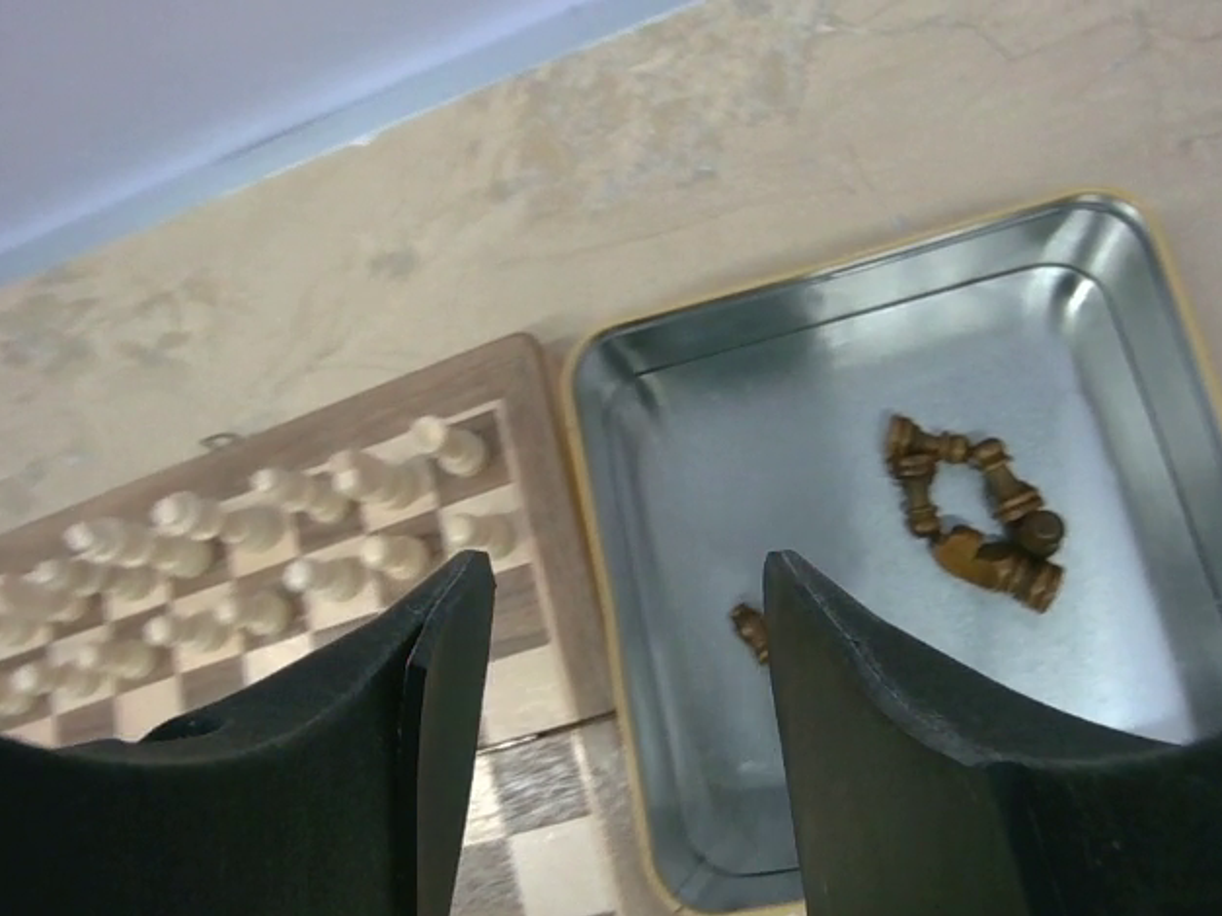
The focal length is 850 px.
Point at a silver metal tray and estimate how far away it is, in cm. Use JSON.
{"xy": [1000, 332], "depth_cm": 29.4}
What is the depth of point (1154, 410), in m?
0.27
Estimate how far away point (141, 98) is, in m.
0.38
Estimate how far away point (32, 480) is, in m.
0.40
